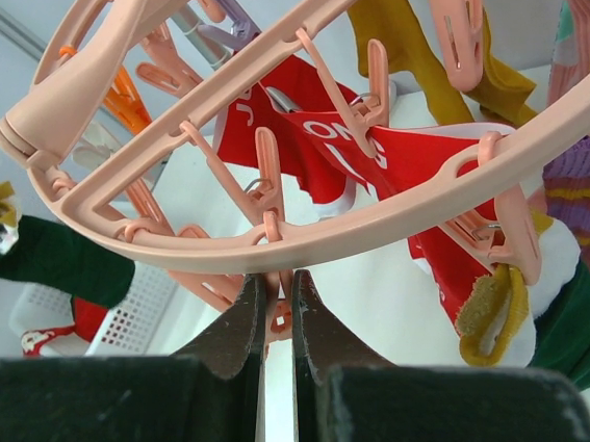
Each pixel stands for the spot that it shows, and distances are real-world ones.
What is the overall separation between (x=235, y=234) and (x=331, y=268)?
204 millimetres

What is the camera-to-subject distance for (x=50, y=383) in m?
0.033

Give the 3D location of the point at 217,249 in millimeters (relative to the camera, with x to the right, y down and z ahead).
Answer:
(-24, 9, 127)

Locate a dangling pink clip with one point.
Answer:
(285,318)

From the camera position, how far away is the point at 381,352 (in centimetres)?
42.6

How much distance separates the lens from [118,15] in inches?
7.29

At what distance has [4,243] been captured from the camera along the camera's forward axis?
1.262 ft

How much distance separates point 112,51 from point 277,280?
135mm

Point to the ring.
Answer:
[273,235]

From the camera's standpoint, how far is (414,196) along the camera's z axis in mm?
111

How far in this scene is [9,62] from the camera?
76.0cm

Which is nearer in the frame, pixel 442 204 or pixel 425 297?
pixel 442 204

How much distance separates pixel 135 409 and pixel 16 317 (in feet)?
3.003

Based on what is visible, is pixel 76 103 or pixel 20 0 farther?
pixel 20 0

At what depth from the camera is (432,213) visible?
11.2cm

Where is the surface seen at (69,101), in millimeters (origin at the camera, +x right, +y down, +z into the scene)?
(-106, -56, 189)

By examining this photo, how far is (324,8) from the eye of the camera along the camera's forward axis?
0.156 meters

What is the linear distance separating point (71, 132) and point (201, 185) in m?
0.603

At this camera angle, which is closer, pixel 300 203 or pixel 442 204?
pixel 442 204
